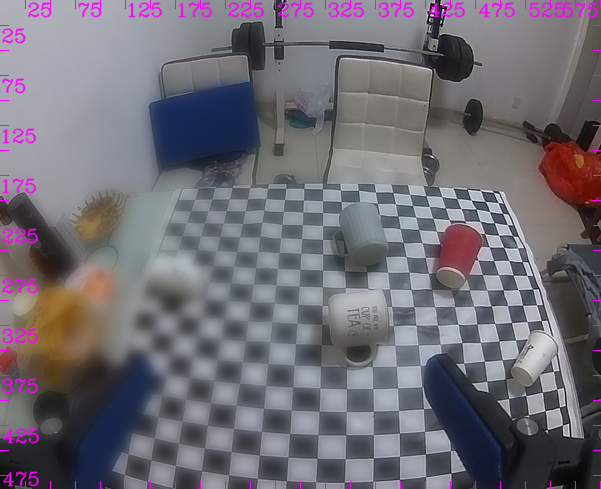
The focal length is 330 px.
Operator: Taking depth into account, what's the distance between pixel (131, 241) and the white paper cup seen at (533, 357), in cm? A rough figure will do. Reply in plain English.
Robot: I'd say 88 cm.
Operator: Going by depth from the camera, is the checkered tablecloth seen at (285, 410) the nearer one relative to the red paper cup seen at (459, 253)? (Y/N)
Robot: Y.
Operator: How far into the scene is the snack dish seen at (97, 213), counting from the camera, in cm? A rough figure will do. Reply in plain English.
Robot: The camera is 75 cm from the snack dish seen at (97, 213).
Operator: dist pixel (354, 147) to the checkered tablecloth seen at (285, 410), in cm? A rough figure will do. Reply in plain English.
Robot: I get 119 cm.
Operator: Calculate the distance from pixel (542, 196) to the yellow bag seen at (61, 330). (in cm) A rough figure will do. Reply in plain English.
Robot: Roughly 269 cm in a straight line.
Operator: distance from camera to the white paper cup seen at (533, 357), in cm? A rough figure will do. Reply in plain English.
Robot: Somewhere near 46 cm.
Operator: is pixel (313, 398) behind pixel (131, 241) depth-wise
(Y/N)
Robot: N.
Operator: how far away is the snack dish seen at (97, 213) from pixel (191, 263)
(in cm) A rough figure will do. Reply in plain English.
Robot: Approximately 34 cm.
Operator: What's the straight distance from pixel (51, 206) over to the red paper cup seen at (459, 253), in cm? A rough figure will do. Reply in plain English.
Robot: Just about 95 cm.
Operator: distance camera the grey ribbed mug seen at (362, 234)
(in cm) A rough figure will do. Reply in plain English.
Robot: About 62 cm.
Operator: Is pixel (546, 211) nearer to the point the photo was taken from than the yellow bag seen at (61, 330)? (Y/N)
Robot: N.
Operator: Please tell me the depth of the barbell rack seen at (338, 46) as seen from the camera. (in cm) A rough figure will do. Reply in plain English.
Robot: The barbell rack seen at (338, 46) sits about 175 cm away.
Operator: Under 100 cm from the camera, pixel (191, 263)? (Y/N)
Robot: Y.
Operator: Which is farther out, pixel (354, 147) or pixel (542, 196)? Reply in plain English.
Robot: Pixel (542, 196), I'd say.
